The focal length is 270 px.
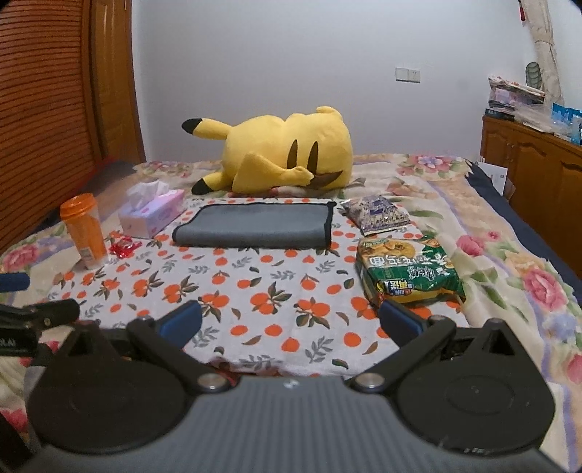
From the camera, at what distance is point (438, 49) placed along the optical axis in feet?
4.152

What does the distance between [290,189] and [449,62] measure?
5.181ft

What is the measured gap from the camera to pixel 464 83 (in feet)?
4.390

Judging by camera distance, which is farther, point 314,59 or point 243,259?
point 314,59

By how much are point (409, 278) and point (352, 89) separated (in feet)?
5.226

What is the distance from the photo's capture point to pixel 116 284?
0.388 meters

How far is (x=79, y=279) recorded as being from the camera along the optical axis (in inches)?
15.59

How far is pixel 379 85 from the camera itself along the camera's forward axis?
148.2cm

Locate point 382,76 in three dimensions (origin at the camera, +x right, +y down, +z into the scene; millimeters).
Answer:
(584, -1050, 1449)

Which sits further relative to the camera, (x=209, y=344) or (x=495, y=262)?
(x=495, y=262)

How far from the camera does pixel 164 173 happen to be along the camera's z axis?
39.01 inches

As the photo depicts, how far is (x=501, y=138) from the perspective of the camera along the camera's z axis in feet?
4.092

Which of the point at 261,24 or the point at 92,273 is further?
the point at 261,24

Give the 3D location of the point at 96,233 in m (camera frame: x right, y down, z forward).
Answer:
(-0.374, -0.010, 0.417)

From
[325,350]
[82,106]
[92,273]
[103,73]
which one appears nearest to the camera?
[325,350]

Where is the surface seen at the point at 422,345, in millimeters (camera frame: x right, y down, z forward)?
(38, 31, 69)

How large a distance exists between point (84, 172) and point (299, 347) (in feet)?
3.547

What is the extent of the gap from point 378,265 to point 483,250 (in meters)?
0.317

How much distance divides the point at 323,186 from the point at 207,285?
463 millimetres

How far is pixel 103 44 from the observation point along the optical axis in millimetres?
1143

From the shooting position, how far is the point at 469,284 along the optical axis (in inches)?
14.13

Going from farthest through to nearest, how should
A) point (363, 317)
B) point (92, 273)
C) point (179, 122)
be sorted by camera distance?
1. point (179, 122)
2. point (92, 273)
3. point (363, 317)

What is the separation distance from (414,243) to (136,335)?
15.91 inches
